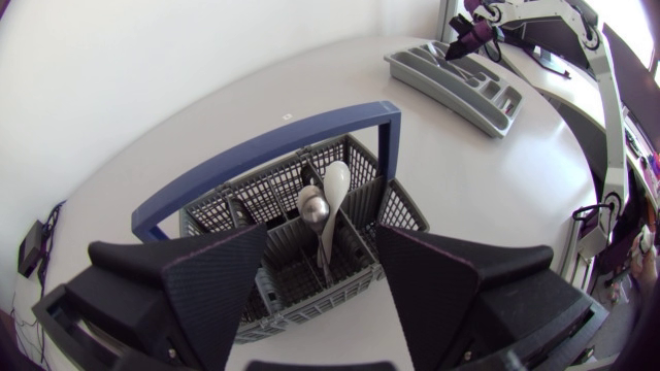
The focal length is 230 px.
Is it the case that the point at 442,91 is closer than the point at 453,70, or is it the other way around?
the point at 442,91

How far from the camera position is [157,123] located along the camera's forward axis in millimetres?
550

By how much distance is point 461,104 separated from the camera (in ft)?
1.415

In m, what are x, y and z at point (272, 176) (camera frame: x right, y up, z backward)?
(-0.053, -0.010, -0.256)

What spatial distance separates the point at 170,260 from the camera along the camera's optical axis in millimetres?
44

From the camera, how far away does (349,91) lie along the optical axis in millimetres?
542

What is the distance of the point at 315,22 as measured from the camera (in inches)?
26.54

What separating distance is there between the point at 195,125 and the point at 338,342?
0.546 metres

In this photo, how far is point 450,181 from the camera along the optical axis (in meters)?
0.357

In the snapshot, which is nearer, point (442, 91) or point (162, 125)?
point (442, 91)

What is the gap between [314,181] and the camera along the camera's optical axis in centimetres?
26.1

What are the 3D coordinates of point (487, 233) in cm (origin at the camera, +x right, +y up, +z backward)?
(26.2, -10.3, -28.9)

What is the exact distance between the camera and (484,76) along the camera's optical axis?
19.76 inches

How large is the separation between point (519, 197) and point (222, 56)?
0.789 metres

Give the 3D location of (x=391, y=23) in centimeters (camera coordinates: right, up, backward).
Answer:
(31.9, 65.2, -87.2)

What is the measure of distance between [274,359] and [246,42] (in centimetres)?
72.7

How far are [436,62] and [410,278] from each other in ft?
2.219

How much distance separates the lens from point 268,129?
477mm

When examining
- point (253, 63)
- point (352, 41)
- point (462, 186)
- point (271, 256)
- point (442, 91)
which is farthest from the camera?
point (352, 41)

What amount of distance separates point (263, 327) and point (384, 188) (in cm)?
18.2

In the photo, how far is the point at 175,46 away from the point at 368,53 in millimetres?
582

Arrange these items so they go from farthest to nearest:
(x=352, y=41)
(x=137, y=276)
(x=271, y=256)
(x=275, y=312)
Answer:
(x=352, y=41)
(x=271, y=256)
(x=275, y=312)
(x=137, y=276)

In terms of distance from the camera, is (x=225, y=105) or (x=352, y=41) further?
(x=352, y=41)
